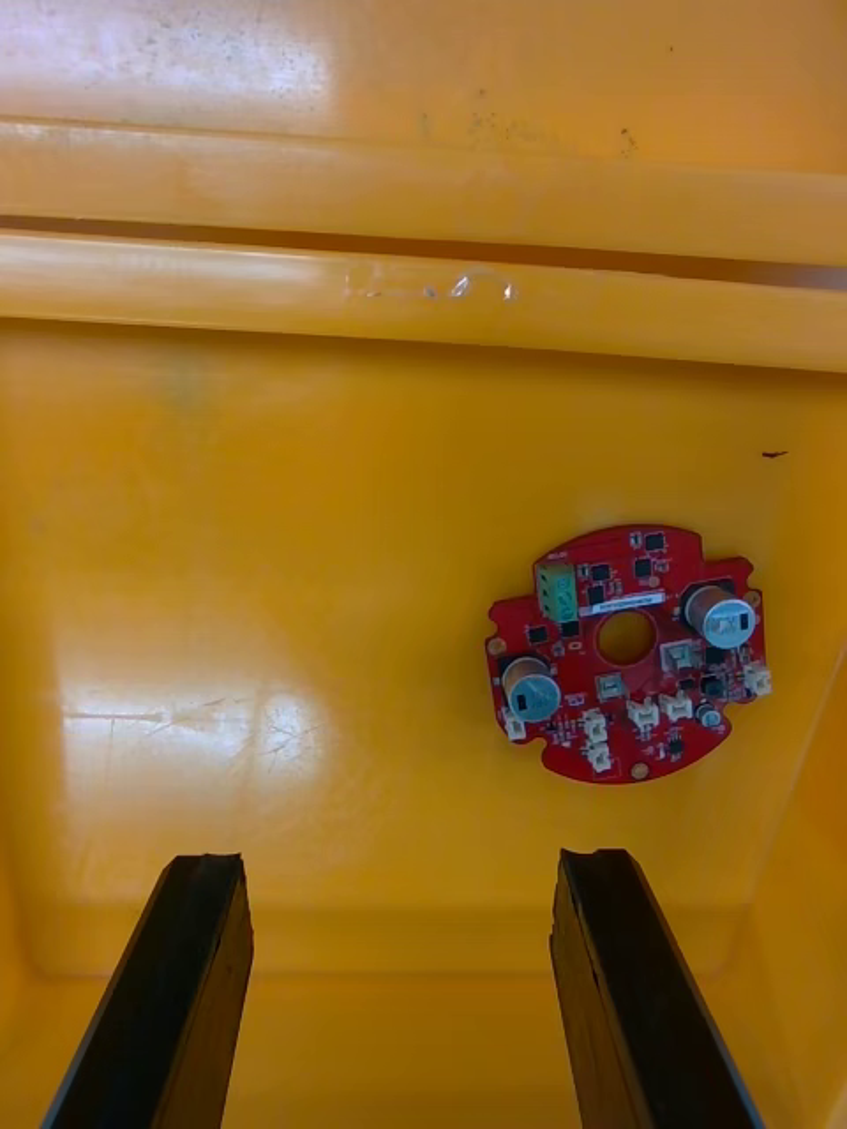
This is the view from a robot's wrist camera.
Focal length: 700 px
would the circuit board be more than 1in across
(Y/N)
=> Y
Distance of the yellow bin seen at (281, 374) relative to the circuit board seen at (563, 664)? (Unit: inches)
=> 5.0
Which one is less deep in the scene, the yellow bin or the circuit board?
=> yellow bin
